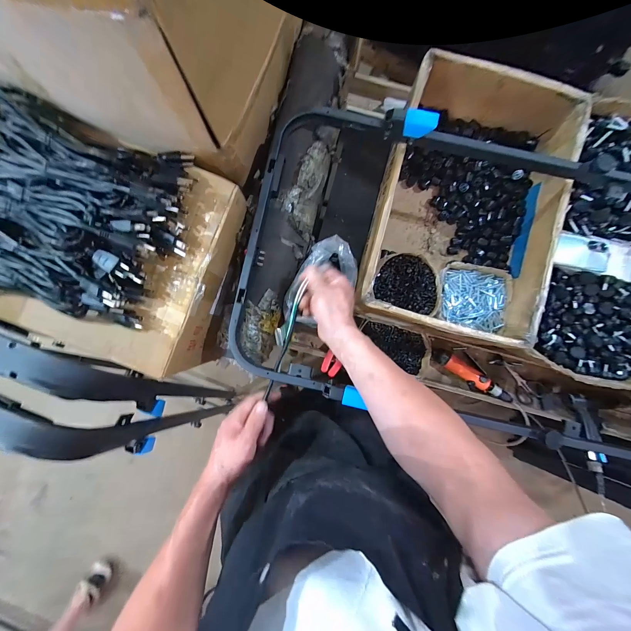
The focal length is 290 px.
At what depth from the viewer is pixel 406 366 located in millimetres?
697

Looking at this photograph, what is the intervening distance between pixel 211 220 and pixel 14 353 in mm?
308

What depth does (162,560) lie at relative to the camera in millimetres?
368

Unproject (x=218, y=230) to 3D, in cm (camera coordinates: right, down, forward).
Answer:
(-15.8, -13.8, 46.8)

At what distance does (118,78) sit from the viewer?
34.1cm

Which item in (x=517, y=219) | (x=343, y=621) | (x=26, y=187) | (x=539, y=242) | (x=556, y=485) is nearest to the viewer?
(x=343, y=621)

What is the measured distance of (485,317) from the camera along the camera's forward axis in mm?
649

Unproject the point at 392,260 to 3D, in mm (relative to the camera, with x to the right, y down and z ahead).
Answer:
(177, -125, 659)

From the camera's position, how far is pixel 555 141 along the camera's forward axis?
644mm

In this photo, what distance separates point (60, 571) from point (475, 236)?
7.511 feet

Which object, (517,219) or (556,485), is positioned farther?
(556,485)

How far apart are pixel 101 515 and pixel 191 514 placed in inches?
61.30

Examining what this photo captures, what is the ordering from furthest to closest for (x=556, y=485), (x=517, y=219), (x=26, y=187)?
(x=556, y=485)
(x=517, y=219)
(x=26, y=187)

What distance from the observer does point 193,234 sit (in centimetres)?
47.2

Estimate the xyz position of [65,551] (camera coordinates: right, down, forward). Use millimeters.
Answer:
(-1233, 1165, 1417)

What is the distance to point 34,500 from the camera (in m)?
1.40

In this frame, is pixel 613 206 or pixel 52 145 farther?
pixel 613 206

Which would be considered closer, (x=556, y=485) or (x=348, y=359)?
(x=348, y=359)

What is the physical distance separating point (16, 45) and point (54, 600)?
7.112 feet

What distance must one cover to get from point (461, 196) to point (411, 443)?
2.052ft

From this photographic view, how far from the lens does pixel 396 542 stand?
25.2 centimetres

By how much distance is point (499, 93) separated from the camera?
60.7cm

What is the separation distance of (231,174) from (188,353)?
0.33 metres
